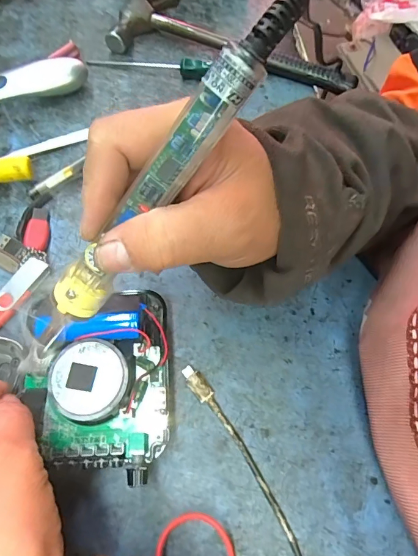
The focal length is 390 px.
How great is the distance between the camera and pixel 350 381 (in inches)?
11.08

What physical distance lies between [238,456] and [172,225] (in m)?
0.173

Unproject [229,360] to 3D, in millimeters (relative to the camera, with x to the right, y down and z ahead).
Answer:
(15, 59, 285)

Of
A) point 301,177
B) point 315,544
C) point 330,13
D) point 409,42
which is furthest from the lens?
point 330,13

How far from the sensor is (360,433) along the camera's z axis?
10.59 inches

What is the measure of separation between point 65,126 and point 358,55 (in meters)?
1.240

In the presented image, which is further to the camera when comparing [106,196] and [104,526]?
[104,526]

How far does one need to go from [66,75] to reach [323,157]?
0.281m

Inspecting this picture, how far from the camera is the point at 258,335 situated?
0.958 ft

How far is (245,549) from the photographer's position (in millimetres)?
243

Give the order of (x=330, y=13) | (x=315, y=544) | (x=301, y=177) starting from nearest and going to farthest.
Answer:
1. (x=301, y=177)
2. (x=315, y=544)
3. (x=330, y=13)

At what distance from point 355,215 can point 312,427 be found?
144 millimetres

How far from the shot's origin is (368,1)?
1333 mm

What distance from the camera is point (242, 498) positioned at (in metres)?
0.253

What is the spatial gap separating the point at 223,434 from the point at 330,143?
194 millimetres

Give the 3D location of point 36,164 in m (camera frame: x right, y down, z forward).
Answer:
(-0.152, -0.101, 0.342)

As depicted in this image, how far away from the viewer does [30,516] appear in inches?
6.41

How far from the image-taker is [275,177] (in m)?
0.189

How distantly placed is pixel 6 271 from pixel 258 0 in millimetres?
407

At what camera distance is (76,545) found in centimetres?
24.0

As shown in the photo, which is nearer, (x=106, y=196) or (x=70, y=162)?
(x=106, y=196)

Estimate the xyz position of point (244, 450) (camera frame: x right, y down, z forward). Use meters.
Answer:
(0.023, 0.112, 0.260)

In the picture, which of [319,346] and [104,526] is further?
[319,346]
